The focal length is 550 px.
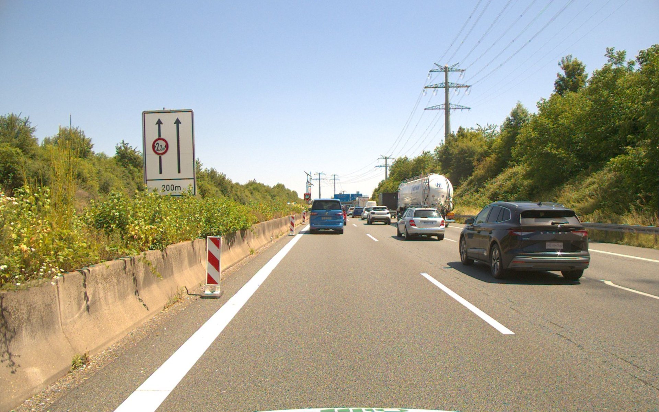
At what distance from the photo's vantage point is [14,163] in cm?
4831

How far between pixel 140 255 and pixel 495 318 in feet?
15.9

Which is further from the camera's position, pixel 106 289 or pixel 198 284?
pixel 198 284

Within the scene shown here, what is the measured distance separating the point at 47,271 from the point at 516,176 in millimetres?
49762

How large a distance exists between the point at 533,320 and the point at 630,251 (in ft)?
44.5

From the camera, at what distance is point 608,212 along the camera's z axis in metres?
31.2

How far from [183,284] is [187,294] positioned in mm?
207

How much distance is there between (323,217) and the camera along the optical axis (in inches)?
1177

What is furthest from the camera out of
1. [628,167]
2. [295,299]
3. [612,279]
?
[628,167]

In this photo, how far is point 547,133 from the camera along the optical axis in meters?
45.7

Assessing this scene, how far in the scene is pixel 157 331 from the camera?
6827 millimetres

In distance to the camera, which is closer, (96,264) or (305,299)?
(96,264)

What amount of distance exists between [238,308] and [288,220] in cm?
2698

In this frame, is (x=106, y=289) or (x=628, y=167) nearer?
(x=106, y=289)

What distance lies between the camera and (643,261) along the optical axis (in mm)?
15585

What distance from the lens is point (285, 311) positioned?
798 centimetres

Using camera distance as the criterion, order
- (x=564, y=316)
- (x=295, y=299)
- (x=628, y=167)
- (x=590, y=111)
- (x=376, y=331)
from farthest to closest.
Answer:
(x=590, y=111) → (x=628, y=167) → (x=295, y=299) → (x=564, y=316) → (x=376, y=331)

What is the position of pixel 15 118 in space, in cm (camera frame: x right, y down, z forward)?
(-3159, -790, 5477)

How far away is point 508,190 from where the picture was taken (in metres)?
52.2

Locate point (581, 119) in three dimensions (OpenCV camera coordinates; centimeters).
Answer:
(1869, -596, 4194)

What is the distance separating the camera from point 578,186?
128ft

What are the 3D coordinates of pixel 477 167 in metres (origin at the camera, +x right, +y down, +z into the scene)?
(18.83, -4.48, 73.28)

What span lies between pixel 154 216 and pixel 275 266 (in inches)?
230
